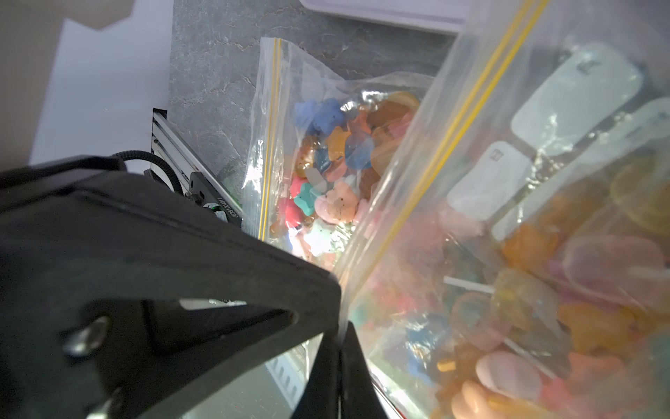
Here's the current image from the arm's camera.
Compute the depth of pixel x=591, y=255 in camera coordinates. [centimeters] 8.7
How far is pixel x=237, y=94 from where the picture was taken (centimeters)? 25.8
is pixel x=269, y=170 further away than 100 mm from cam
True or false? true
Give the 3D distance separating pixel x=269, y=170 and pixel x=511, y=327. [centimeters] 18.4
